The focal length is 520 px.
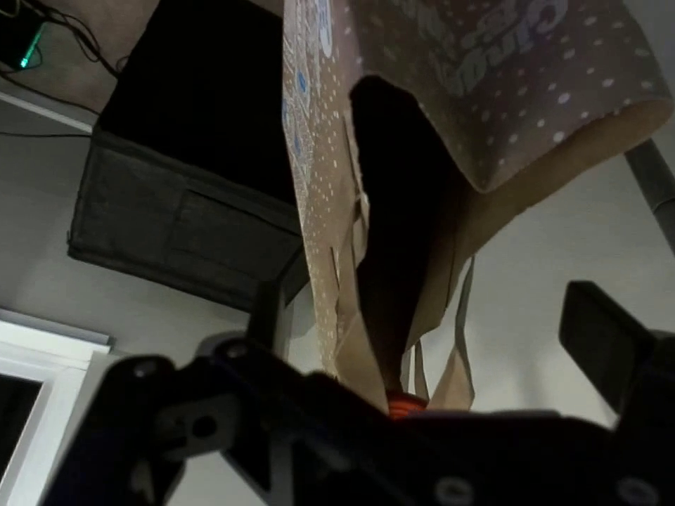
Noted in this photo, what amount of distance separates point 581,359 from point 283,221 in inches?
44.15

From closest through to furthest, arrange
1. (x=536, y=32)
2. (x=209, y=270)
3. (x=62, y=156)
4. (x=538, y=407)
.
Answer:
1. (x=536, y=32)
2. (x=538, y=407)
3. (x=209, y=270)
4. (x=62, y=156)

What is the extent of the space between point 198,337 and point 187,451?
1564mm

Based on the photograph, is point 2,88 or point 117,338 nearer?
point 117,338

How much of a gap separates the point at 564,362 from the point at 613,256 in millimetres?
158

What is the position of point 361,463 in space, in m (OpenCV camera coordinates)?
(0.004, 0.031, 0.076)

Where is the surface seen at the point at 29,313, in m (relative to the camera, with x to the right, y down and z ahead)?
(-0.859, 0.168, 1.426)

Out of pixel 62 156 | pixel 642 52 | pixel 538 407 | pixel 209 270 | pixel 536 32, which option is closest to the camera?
pixel 642 52

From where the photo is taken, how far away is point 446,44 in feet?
0.86

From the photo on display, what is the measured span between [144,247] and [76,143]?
0.65 m

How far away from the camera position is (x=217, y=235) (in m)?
1.35

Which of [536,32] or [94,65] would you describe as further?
[94,65]

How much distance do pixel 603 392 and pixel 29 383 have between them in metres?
1.61

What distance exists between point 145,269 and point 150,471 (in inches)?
57.37

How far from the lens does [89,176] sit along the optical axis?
1160 mm

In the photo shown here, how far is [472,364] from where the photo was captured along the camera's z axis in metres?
0.88

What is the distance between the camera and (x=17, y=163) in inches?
63.84

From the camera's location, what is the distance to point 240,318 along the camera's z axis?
1.70 meters

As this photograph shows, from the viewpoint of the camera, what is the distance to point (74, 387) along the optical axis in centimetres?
142.6

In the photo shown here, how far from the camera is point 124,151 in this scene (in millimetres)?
1099

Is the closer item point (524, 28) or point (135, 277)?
point (524, 28)

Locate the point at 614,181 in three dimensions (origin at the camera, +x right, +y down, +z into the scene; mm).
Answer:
(391, -101, 735)

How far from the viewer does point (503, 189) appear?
23.4cm
